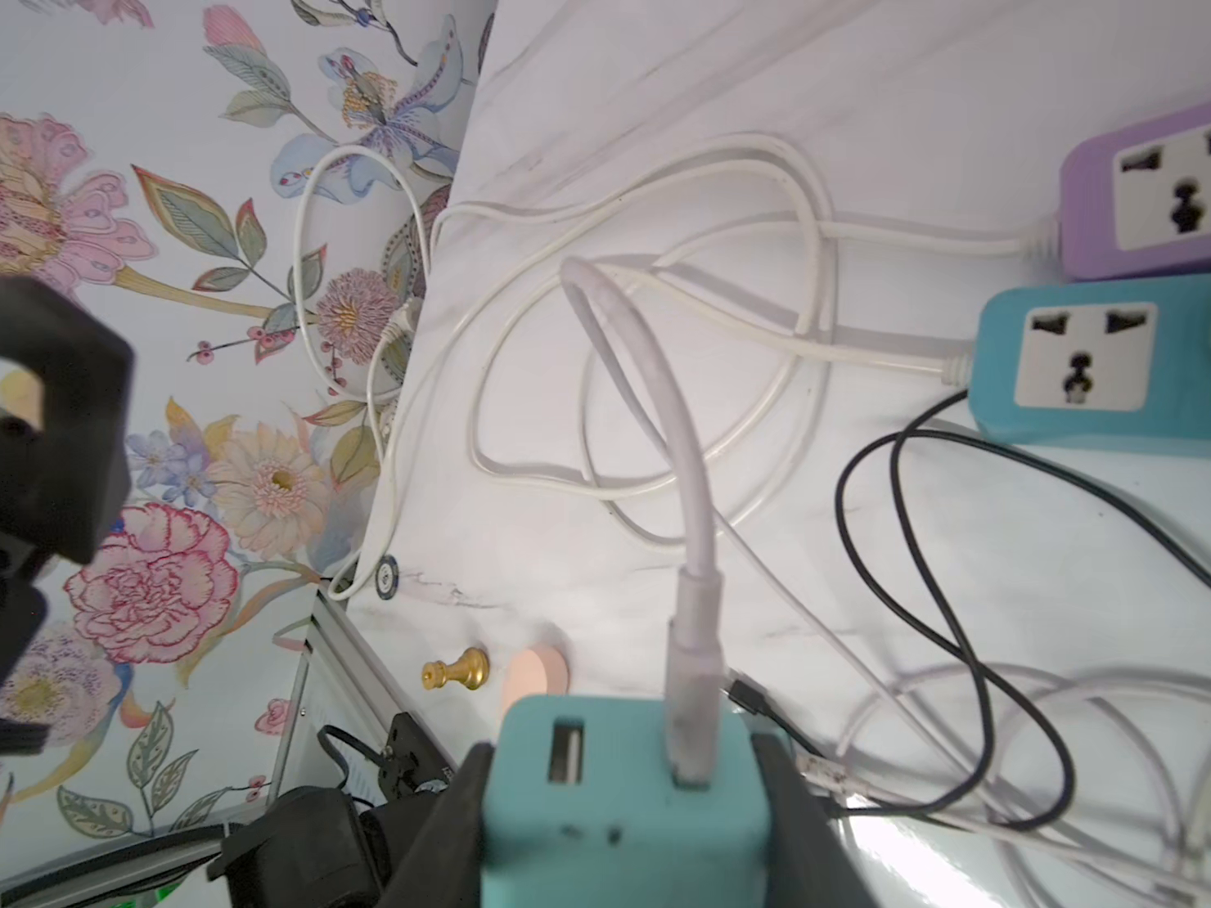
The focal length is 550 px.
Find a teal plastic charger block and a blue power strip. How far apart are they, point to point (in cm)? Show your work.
Teal plastic charger block: pixel (623, 860), depth: about 7.2 cm
Blue power strip: pixel (1103, 370), depth: about 18.2 cm
Offset in the image plane: about 18.2 cm
Depth offset = 18.2 - 7.2 = 11.0 cm
Straight-line distance = sqrt(offset in the image plane^2 + depth offset^2) = sqrt(18.2^2 + 11.0^2) = 21.3 cm
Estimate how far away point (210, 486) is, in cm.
53.3
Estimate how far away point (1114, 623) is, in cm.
19.7
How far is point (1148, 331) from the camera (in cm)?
17.6
